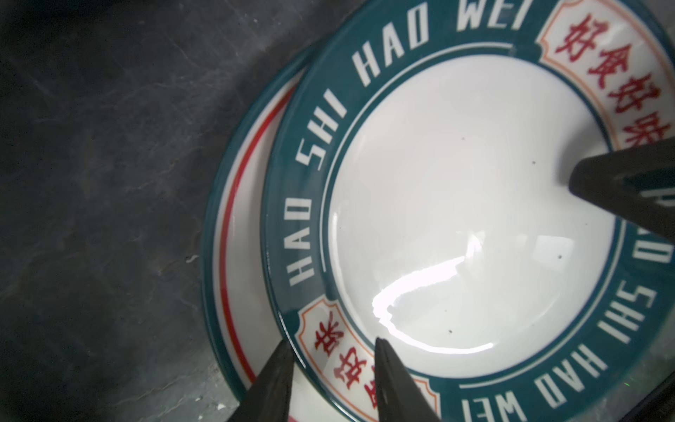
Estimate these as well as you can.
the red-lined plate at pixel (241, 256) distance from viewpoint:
101 millimeters
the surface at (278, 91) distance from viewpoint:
96 millimeters
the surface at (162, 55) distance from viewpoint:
97 millimeters
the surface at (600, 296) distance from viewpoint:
121 millimeters
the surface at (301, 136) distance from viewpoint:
93 millimeters
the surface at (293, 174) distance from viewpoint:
94 millimeters
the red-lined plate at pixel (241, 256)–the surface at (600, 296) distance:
179 millimeters
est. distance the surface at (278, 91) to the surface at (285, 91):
3 millimeters
